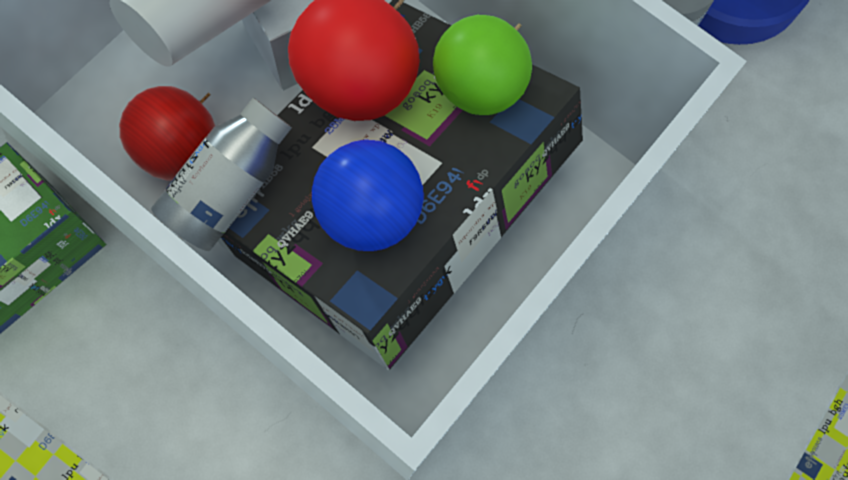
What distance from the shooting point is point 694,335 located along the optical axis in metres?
0.637

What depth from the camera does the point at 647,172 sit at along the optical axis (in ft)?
1.602

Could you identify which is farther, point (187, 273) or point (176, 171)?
point (176, 171)

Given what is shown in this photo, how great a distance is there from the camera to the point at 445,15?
0.693 meters

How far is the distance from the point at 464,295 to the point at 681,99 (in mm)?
201

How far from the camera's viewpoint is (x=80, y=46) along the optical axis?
25.86 inches

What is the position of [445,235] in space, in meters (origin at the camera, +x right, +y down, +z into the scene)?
(0.013, -0.003, 0.532)

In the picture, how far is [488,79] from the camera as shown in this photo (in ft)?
1.726

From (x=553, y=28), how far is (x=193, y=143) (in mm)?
259

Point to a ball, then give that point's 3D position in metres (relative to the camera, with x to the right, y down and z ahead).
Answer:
(367,195), at (-0.031, -0.025, 0.485)

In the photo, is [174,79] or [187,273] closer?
[187,273]

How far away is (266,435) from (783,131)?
0.453 m

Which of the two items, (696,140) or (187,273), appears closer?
(187,273)

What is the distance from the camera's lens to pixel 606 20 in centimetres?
55.3

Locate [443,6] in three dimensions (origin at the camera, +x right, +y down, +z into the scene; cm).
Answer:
(1.5, -18.1, 68.4)

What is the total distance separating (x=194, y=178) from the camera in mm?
529

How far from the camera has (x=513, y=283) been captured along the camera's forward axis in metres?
0.640

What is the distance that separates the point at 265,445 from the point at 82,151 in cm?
25.9
